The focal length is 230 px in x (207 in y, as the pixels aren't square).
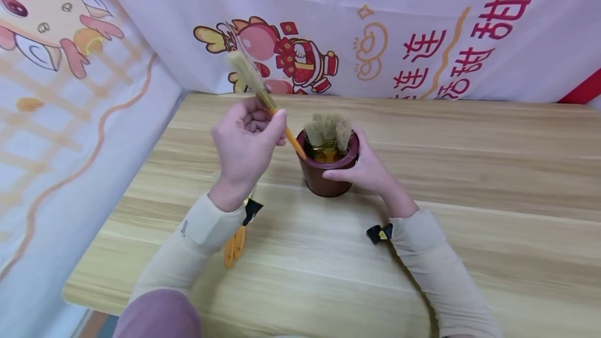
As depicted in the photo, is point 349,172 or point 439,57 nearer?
point 349,172

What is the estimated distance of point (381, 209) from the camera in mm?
432

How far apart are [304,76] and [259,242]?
0.457 meters

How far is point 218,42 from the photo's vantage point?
0.551m

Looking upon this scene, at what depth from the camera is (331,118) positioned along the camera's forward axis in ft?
1.059

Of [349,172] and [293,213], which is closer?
[349,172]

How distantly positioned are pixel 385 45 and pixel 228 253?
0.535 meters

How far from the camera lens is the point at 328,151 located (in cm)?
37.1

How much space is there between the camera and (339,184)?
43.5 centimetres

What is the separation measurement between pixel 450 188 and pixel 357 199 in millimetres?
181

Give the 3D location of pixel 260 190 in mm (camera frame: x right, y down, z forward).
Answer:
(-96, 52, 484)

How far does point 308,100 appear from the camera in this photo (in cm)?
60.3

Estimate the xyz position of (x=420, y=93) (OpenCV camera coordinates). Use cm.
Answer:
(27.8, -20.1, 54.4)

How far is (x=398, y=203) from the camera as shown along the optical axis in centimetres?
33.4

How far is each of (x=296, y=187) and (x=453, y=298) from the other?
0.316 meters

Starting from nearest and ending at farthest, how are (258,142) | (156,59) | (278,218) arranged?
(258,142), (278,218), (156,59)

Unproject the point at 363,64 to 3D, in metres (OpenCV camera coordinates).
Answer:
(0.128, -0.252, 0.492)

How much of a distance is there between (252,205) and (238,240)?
13.0 cm

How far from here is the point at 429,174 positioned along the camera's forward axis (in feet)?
1.508

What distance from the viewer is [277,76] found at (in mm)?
575

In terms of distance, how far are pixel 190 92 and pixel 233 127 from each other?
0.547 meters

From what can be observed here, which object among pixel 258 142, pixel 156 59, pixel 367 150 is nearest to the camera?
pixel 258 142

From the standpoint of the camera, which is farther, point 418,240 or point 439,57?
point 439,57
